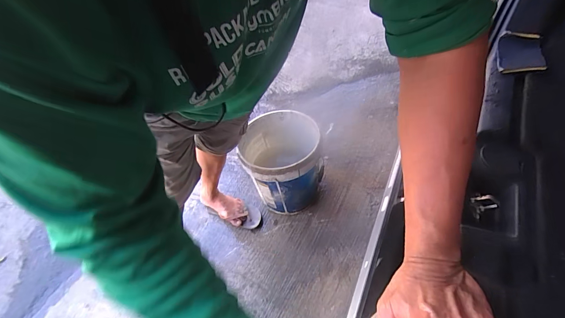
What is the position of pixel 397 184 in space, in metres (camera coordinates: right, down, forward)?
(0.217, 0.048, 0.559)

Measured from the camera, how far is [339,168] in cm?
139.7

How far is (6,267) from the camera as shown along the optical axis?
3.918 feet

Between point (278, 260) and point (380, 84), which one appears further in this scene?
point (380, 84)

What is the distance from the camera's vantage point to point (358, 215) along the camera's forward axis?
3.961 feet

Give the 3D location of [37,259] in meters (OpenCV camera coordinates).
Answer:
(-1.004, 0.412, 1.216)

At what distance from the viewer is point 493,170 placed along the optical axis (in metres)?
0.467

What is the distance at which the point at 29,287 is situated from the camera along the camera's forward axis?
116.1cm

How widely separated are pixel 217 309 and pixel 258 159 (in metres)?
0.974

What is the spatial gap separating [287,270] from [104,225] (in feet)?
3.012

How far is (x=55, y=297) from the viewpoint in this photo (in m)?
1.161

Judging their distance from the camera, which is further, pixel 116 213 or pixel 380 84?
pixel 380 84

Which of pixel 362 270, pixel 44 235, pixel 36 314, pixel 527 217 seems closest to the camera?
pixel 527 217

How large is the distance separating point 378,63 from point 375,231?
154.5cm

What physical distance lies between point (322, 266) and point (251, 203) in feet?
1.379

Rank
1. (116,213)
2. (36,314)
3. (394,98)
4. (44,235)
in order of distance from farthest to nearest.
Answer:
(394,98) → (44,235) → (36,314) → (116,213)

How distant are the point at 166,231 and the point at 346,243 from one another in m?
0.938

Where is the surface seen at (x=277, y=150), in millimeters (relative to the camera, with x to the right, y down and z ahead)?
(-21, -34, 1252)

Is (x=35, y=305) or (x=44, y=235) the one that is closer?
(x=35, y=305)

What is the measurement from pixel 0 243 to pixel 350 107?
1.797m

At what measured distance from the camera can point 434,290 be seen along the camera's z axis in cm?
31.3

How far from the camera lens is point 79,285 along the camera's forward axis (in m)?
1.181

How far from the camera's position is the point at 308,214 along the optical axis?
1246 mm
